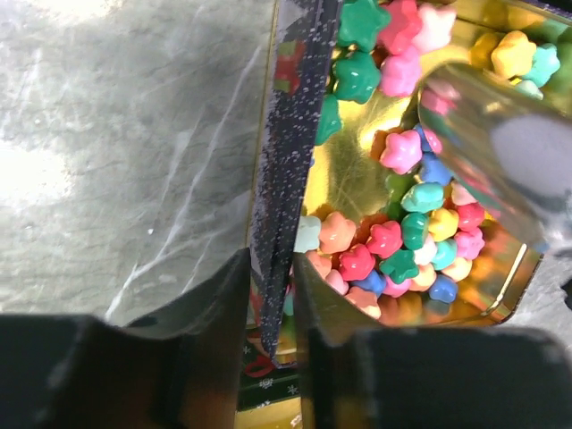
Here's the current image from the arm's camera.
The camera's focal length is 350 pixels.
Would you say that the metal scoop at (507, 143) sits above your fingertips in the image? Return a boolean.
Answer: True
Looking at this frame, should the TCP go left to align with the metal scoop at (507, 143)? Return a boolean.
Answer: False
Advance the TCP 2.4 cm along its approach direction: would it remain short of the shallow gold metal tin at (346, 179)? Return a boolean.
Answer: True
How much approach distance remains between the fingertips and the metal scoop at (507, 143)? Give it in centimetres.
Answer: About 3.9 cm
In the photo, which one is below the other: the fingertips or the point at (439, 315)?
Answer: The point at (439, 315)
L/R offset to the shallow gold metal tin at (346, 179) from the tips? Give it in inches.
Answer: 1.5 in right
